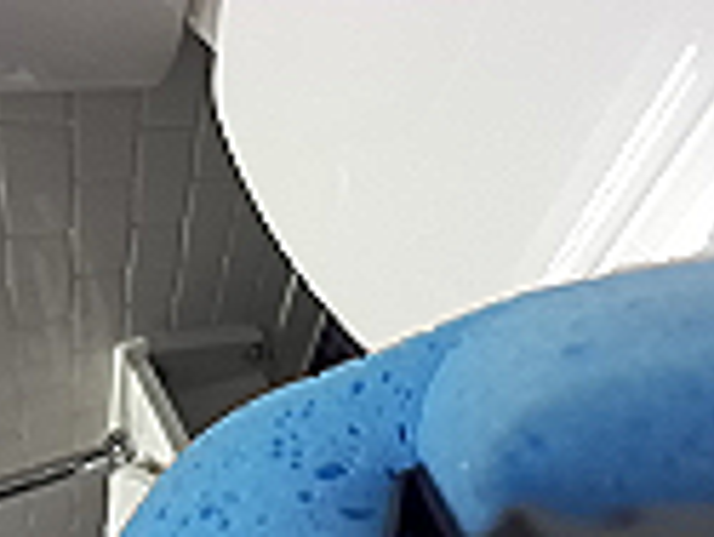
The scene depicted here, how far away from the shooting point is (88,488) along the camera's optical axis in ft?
3.599

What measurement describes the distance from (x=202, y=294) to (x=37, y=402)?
33.7 cm

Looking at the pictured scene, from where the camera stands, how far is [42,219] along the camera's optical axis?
0.682 meters

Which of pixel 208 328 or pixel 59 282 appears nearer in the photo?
pixel 59 282

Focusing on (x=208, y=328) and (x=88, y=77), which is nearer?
(x=88, y=77)

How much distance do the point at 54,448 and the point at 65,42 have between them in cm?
84.1

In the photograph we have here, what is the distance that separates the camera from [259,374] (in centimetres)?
112.0

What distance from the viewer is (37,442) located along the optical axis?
934mm

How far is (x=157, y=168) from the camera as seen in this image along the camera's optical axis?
0.723 meters

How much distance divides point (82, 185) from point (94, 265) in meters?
0.141

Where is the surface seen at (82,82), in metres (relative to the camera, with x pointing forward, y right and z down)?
(0.462, -0.252, -0.171)

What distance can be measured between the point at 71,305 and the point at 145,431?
0.800 feet

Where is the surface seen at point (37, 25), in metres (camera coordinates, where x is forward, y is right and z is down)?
(0.401, -0.255, -0.194)

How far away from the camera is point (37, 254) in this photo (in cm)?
70.8

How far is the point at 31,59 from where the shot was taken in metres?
0.420

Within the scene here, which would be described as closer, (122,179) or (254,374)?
(122,179)

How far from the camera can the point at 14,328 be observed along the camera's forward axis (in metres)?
0.762
